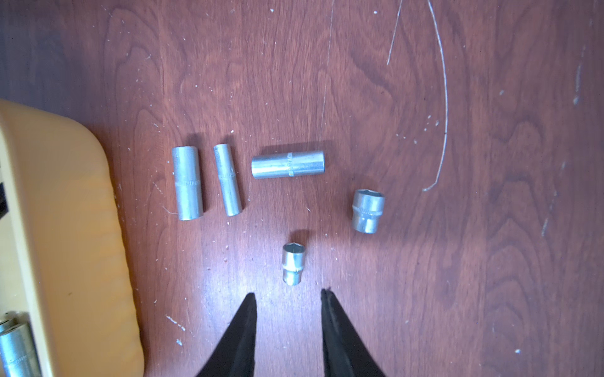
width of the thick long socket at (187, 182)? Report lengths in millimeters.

Approx. 16 mm

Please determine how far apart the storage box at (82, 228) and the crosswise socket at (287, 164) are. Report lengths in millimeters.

Approx. 134 mm

